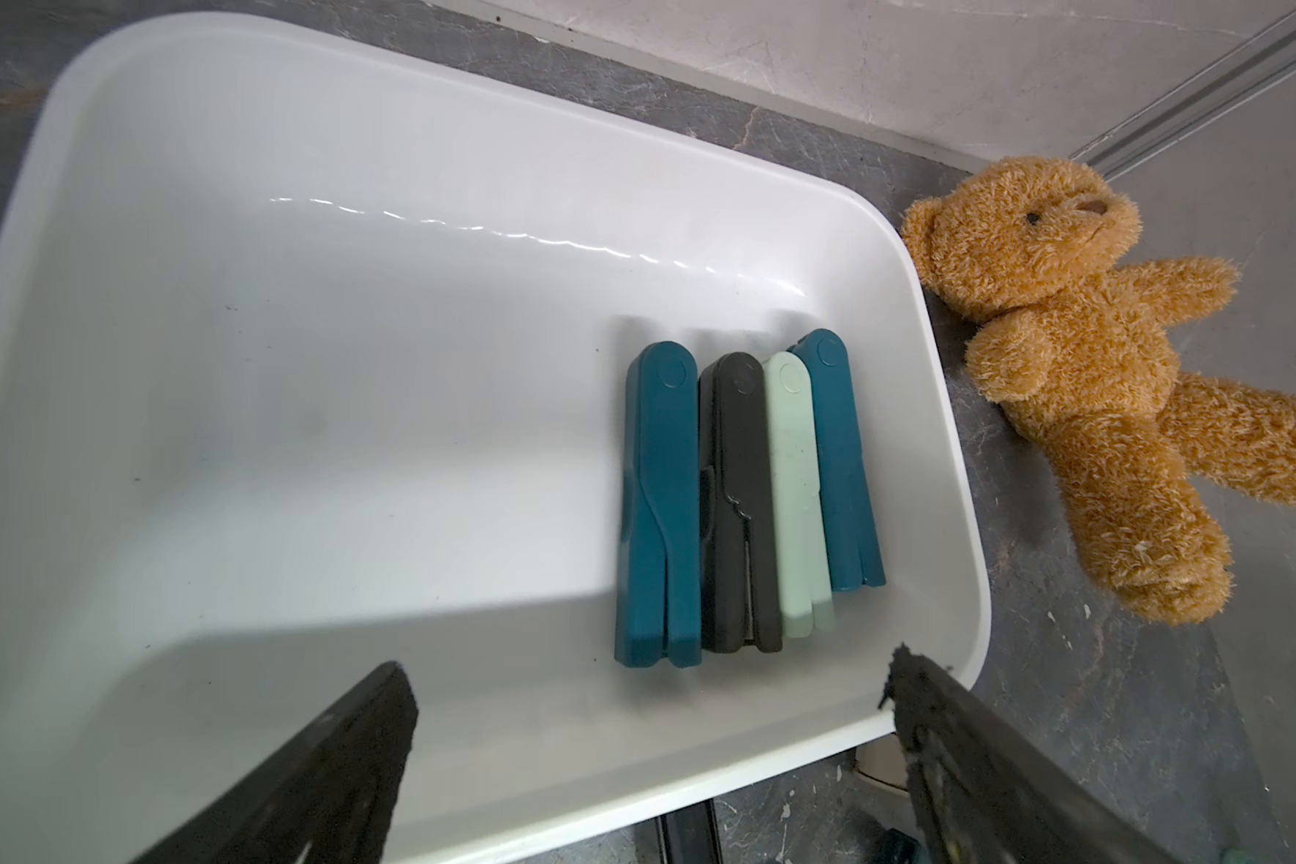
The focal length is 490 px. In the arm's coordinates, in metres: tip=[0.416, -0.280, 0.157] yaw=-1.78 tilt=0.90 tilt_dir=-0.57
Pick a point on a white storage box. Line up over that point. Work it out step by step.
White storage box: at (484, 98)
Going straight down, the gripper lands at: (529, 654)
Offset right in the image ~ -0.049 m
Offset up in the image ~ 0.190 m
Image right, in the arm's axes = (cos(yaw), sin(yaw)) = (cos(-1.78), sin(-1.78)) = (-0.208, -0.978)
Image up, in the arm's axes = (-sin(yaw), cos(yaw)) = (0.978, -0.208)
Move = offset right * image right + offset up * image up = -0.049 * (-0.208, -0.978) + 0.190 * (0.978, -0.208) = (0.196, 0.008) m
New position = tip + move = (0.416, -0.280) + (0.196, 0.008) = (0.612, -0.272) m
Distance to move = sqrt(0.196**2 + 0.008**2) = 0.196 m
Already lined up (within 0.02 m)? 0.196 >= 0.02, so no
